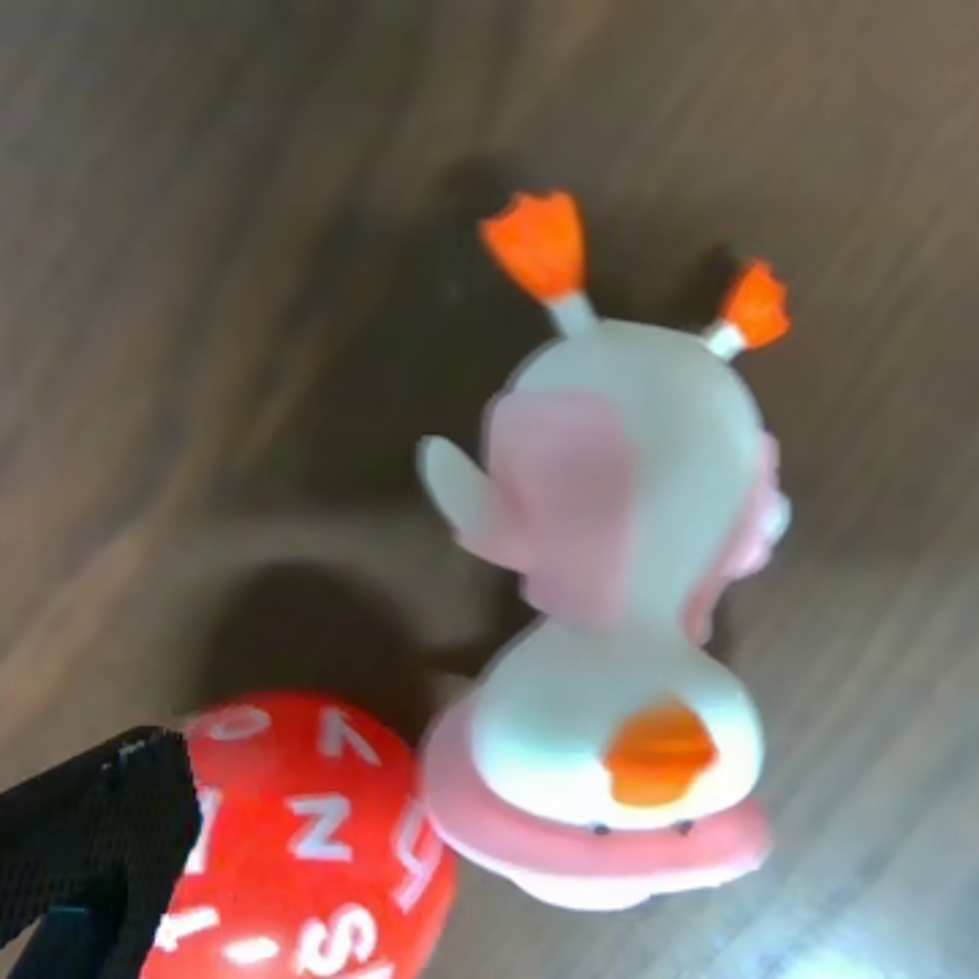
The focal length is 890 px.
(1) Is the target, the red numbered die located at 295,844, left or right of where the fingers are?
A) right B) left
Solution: B
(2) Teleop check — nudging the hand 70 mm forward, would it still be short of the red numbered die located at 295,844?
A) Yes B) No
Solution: B
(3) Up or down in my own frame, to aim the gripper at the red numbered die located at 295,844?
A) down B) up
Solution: A
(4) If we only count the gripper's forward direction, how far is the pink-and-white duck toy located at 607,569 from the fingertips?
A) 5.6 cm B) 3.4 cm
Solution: A
